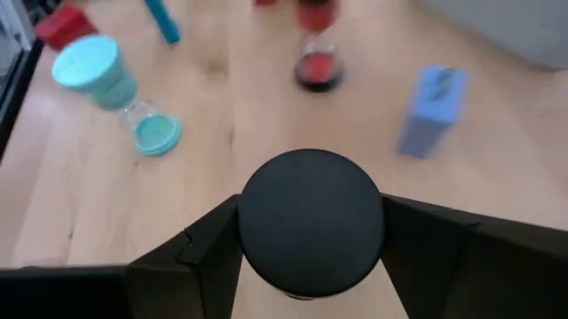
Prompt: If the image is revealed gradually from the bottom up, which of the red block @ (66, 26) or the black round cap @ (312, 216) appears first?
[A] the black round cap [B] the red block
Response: A

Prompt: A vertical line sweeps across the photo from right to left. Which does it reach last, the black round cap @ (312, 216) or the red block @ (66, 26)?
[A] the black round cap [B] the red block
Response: B

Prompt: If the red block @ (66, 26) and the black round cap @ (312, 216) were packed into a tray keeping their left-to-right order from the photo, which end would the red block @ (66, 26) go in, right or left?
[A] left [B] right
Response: A

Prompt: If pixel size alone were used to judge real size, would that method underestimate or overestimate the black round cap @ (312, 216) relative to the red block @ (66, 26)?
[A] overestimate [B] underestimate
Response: A

